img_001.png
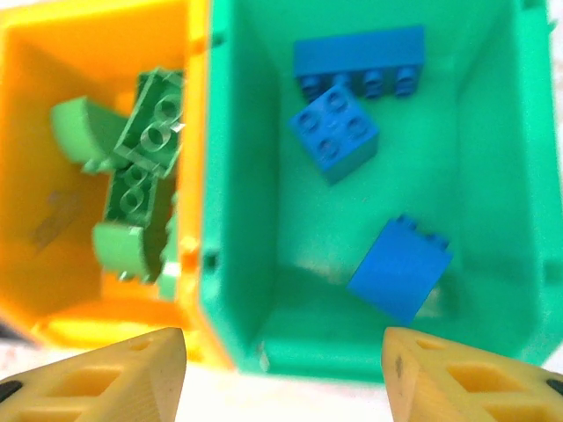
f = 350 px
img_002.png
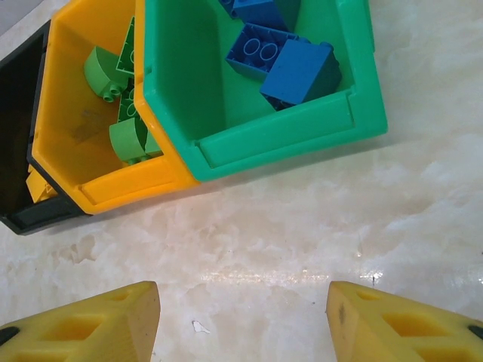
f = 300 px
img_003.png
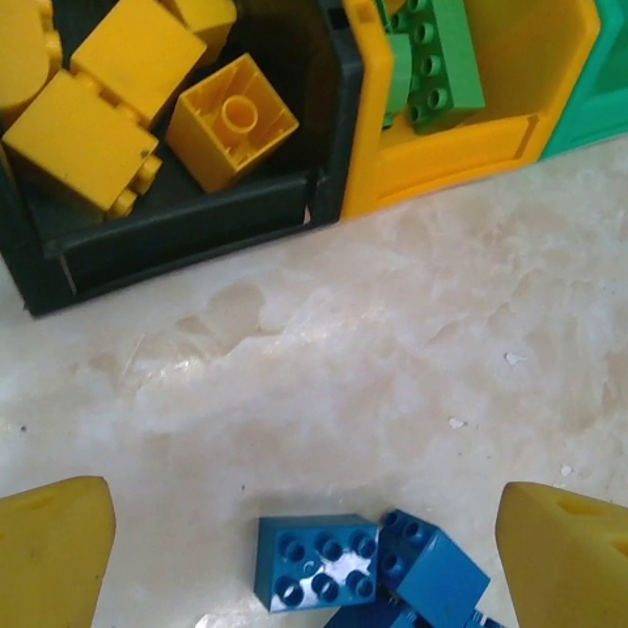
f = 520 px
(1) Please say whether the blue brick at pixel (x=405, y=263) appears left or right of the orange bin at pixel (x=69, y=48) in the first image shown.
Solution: right
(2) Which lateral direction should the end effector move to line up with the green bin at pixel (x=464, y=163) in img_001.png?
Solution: right
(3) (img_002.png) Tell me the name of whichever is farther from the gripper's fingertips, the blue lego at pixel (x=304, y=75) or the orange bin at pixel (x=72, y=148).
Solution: the orange bin
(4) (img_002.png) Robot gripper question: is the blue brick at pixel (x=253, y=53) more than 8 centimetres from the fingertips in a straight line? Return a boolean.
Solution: true
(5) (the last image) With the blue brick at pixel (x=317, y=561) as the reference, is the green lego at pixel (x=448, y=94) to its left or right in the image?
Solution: right
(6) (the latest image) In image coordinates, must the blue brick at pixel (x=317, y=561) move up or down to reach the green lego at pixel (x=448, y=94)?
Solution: up
